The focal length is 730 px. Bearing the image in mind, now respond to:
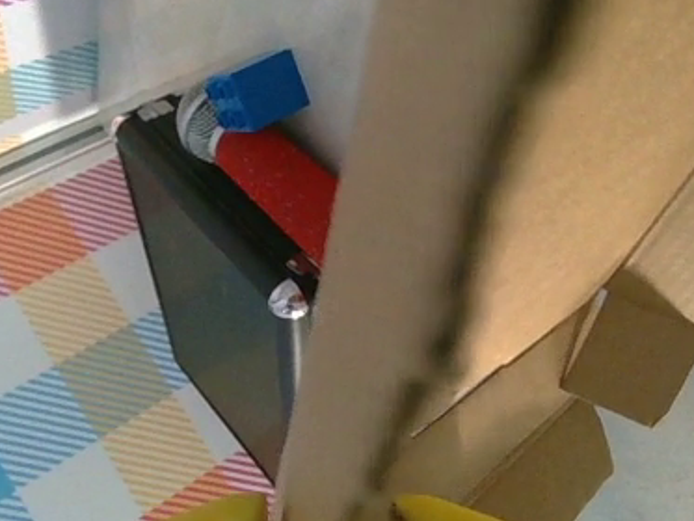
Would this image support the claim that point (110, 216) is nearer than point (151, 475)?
No

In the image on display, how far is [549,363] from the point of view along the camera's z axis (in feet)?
0.812

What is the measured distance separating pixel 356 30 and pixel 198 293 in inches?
9.65

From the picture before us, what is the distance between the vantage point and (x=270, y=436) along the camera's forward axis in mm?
549

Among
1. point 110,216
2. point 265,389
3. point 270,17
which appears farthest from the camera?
point 110,216

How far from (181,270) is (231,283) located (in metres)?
0.097

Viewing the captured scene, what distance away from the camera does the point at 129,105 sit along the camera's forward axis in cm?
65.4

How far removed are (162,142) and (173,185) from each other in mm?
36

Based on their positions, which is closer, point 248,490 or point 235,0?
point 235,0

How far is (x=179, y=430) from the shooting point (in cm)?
75.1

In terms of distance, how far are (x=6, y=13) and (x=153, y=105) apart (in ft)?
0.547

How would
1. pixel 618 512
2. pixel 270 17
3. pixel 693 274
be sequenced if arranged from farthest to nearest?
1. pixel 270 17
2. pixel 618 512
3. pixel 693 274

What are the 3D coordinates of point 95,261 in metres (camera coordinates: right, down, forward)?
(-0.270, 0.001, 0.774)

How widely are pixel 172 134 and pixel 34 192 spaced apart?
1.244ft

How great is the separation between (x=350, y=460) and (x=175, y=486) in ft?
2.315

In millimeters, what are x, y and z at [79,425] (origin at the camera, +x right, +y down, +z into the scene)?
(-268, 165, 721)

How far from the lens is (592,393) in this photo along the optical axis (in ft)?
0.821

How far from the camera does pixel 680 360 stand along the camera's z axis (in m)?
0.245

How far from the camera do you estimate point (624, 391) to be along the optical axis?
24.8 centimetres

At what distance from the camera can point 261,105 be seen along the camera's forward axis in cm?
37.9

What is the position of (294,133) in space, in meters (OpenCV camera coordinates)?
(-0.030, -0.074, 0.422)

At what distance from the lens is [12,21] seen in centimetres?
56.1

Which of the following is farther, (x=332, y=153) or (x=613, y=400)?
(x=332, y=153)
